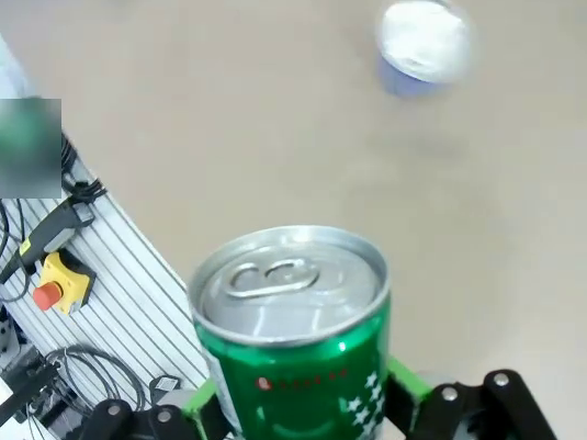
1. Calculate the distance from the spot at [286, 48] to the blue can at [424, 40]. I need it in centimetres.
It's about 12 centimetres.
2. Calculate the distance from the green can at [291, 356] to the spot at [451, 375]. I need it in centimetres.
It's about 36 centimetres.
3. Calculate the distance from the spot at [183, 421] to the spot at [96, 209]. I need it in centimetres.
It's about 54 centimetres.
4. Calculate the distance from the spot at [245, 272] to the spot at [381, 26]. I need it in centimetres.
It's about 28 centimetres.
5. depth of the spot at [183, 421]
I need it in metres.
0.09 metres or so.
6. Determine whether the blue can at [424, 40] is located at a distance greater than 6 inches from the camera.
yes
